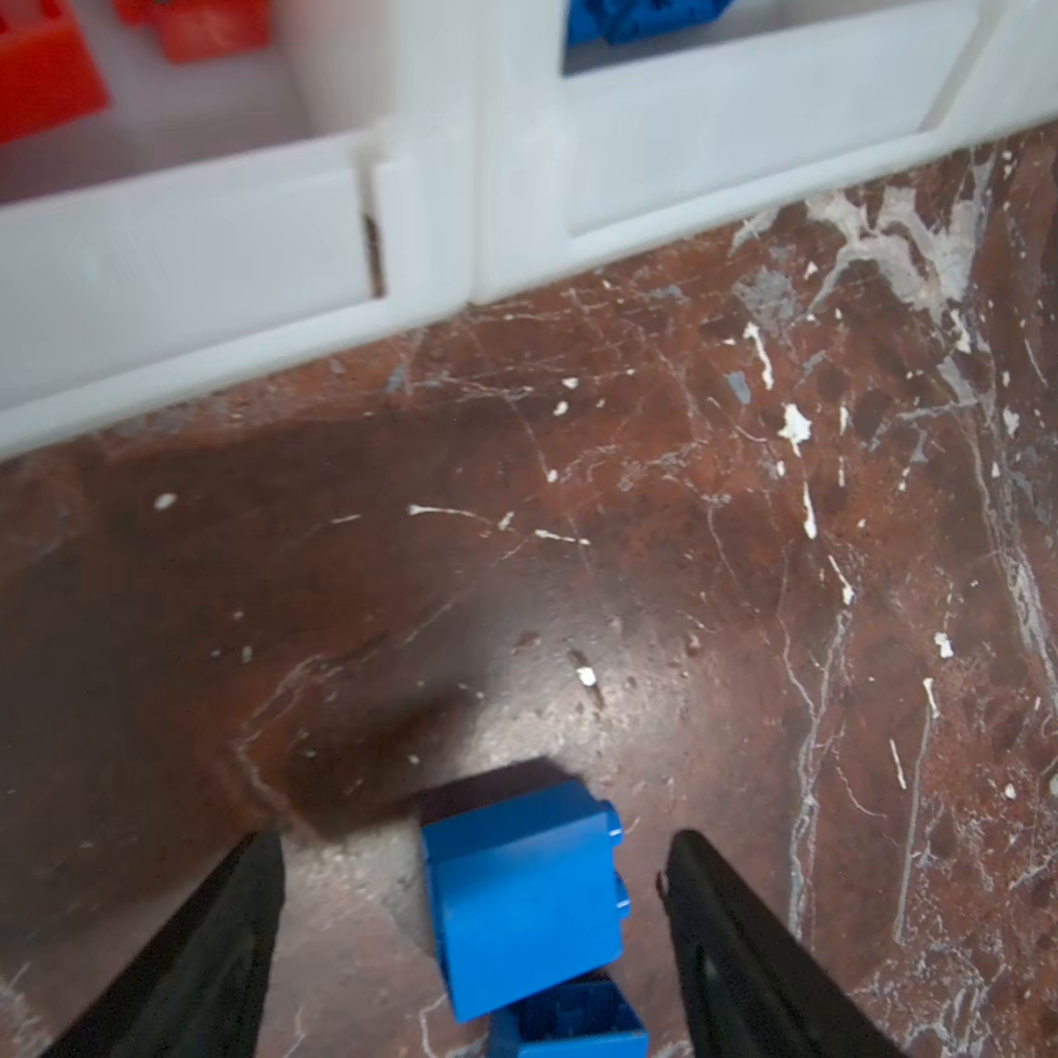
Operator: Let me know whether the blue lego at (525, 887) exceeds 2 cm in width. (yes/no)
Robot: yes
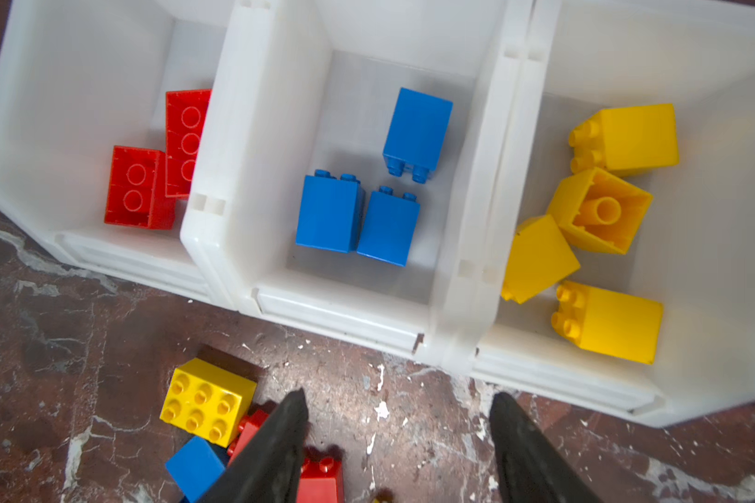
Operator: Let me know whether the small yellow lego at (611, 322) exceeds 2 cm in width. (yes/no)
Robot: yes
